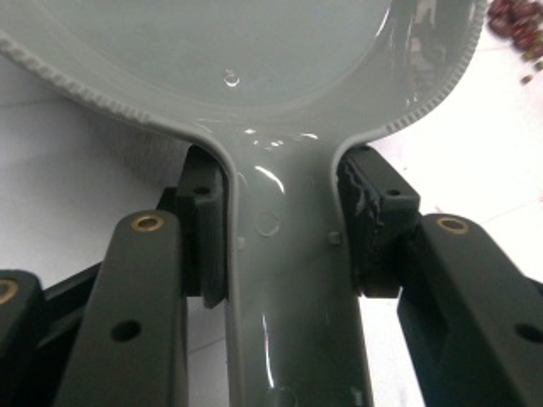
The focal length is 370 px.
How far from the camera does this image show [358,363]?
8.3cm

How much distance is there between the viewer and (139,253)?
6.8 cm

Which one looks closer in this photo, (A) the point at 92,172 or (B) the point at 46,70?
(B) the point at 46,70

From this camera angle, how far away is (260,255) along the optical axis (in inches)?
3.55

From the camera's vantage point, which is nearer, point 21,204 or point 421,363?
point 421,363

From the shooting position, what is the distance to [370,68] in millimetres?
139

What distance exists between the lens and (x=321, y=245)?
0.308ft

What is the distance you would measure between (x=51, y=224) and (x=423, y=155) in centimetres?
16.0

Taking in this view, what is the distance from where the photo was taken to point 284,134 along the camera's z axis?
0.107 meters

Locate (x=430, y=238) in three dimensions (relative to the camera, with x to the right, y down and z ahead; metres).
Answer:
(0.032, 0.007, 0.076)

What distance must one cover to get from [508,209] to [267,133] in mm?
152

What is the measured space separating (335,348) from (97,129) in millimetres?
102

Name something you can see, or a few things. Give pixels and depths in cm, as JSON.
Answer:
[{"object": "grey dustpan", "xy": [235, 68], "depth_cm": 12.3}]

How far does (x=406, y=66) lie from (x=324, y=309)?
0.094m

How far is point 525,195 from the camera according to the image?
202 mm

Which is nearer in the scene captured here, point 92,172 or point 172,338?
point 172,338

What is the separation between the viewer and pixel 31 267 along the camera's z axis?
4.11 inches

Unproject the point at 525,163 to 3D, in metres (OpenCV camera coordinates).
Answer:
(0.140, -0.022, 0.209)
